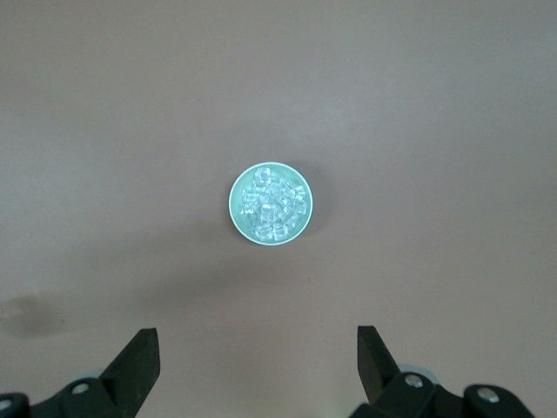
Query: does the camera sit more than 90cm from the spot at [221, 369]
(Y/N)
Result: N
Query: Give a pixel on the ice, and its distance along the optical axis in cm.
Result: [271, 208], 55.8cm
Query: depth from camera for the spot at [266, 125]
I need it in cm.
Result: 57.5cm
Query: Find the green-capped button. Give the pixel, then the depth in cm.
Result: No green-capped button in view, so I can't say.
